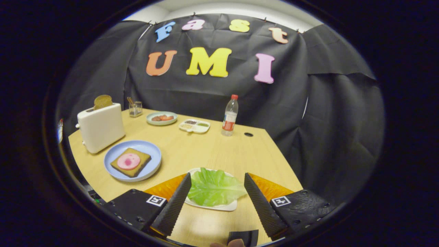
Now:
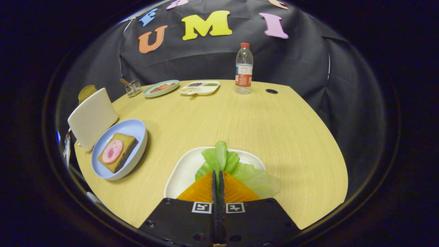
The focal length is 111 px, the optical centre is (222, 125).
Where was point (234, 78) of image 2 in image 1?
[221, 121]
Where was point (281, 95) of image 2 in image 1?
[255, 138]
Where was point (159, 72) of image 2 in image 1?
[159, 100]
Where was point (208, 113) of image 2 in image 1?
[201, 148]
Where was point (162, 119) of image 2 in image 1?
[166, 146]
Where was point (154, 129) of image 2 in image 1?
[162, 152]
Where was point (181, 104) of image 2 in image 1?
[180, 137]
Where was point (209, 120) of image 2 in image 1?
[202, 153]
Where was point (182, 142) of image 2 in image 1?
[185, 165]
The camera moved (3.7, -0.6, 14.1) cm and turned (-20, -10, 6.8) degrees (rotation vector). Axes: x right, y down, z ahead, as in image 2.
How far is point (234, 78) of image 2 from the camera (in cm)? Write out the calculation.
Match in image 1: (221, 121)
Lens distortion: too large to triangulate
Depth by eye ≈ 69.5 cm
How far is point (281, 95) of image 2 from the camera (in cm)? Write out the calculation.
Match in image 1: (255, 138)
Lens distortion: too large to triangulate
Depth by eye ≈ 42.2 cm
